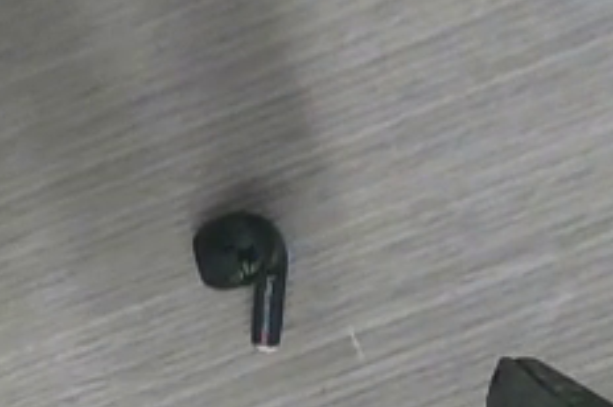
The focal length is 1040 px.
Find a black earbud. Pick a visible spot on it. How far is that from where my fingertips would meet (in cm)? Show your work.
Where the fingertips would meet: pixel (200, 382), depth ≈ 14.9 cm
Black earbud: pixel (236, 247), depth ≈ 20.2 cm
Ahead = object depth - fingertip depth = 20.2 - 14.9 = 5.3 cm
Right of the fingertips ≈ 0.6 cm
Down from the fingertips ≈ -2.0 cm
Total distance = sqrt(ahead^2 + right^2 + down^2) = sqrt(5.3^2 + 0.6^2 + (-2.0)^2) = 5.7 cm
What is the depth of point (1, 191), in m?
0.208
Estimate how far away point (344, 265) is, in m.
0.215
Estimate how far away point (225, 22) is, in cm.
19.8
